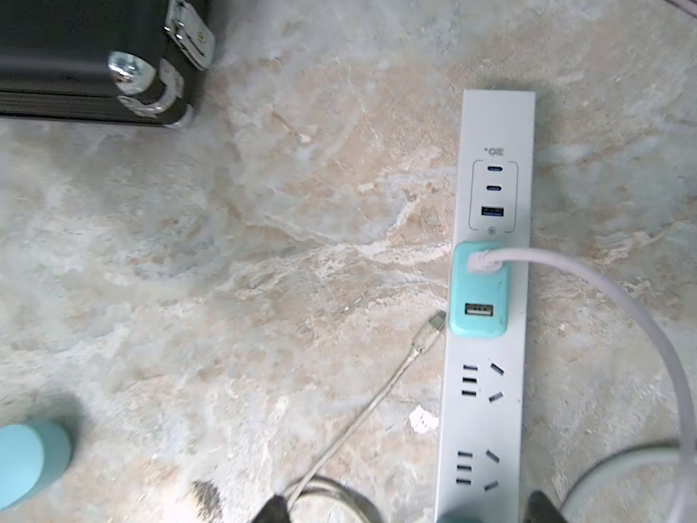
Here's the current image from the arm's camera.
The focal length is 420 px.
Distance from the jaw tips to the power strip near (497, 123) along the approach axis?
About 200 millimeters.
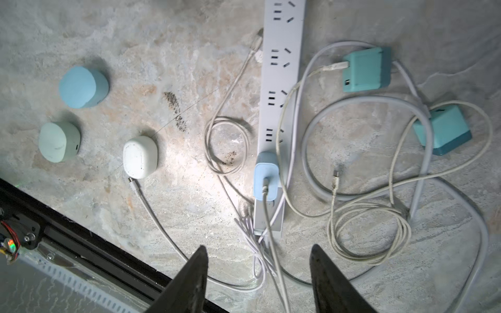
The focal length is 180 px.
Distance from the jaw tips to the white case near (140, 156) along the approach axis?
About 160 millimeters.
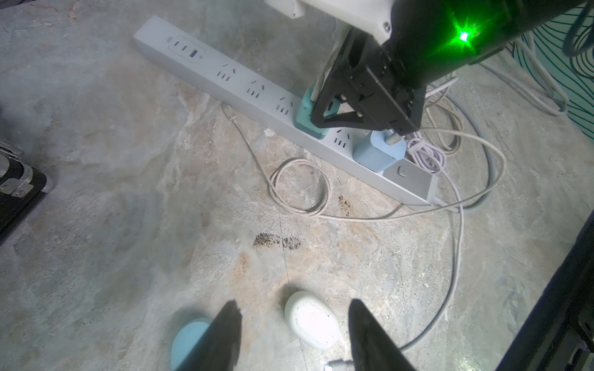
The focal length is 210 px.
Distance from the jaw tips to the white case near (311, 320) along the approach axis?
About 68 millimeters.
